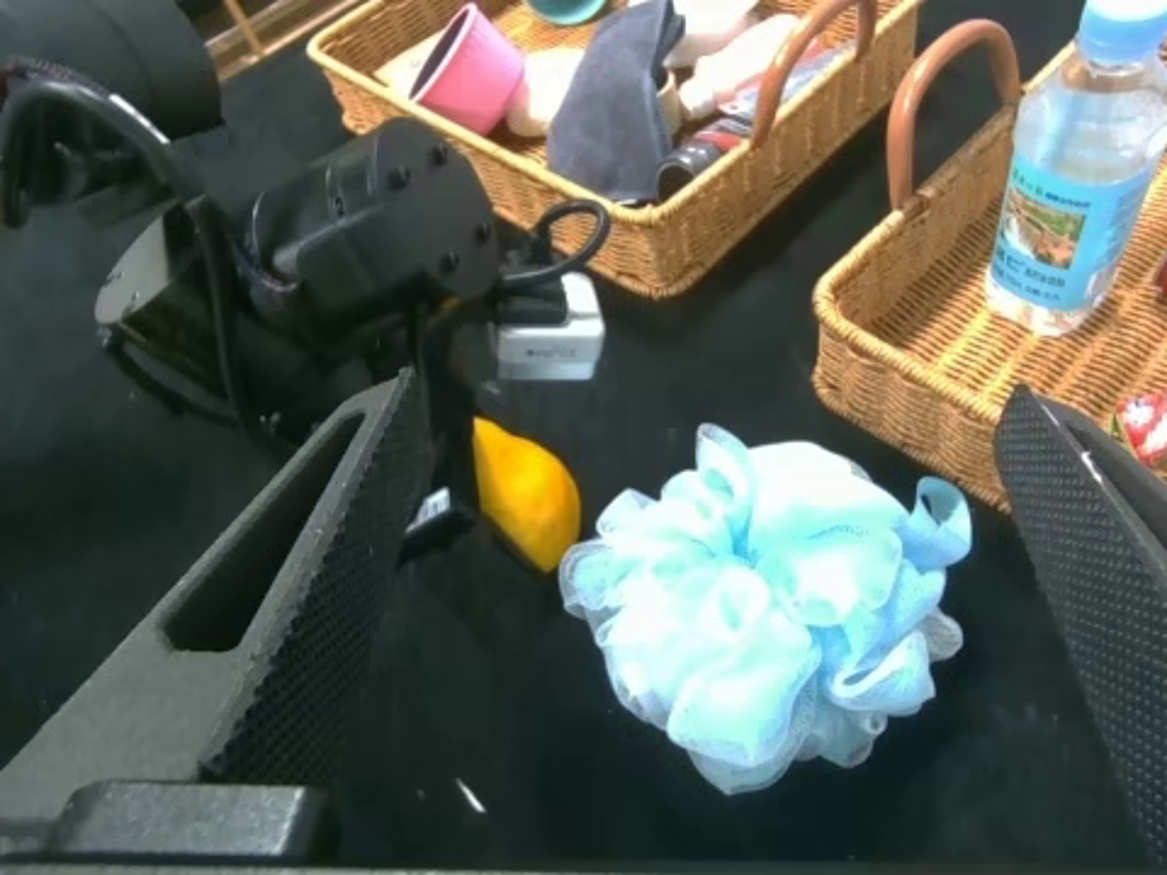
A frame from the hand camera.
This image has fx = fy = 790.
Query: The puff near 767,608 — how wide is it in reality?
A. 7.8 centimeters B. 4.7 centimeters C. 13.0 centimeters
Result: C.
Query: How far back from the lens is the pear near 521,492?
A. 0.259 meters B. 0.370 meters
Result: B.
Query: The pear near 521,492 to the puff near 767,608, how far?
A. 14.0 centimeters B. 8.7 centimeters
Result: A.
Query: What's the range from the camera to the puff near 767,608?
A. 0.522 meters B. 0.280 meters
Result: B.
